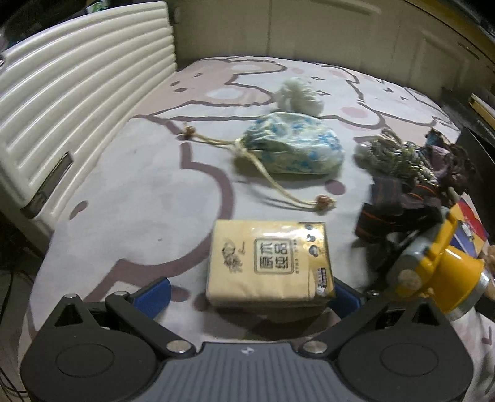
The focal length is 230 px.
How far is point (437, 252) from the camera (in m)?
0.109
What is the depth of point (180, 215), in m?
0.185
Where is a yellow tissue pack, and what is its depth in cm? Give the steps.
Location: (270, 264)
Endpoints: (209, 263), (330, 264)
Size in the image = √((330 - 209)² + (264 - 263)²) = 121 px
Actual size ≈ 6.8 cm
Depth = focal length × actual size / size in the image = 230 × 6.8 / 121 = 12.9 cm
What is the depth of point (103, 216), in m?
0.187
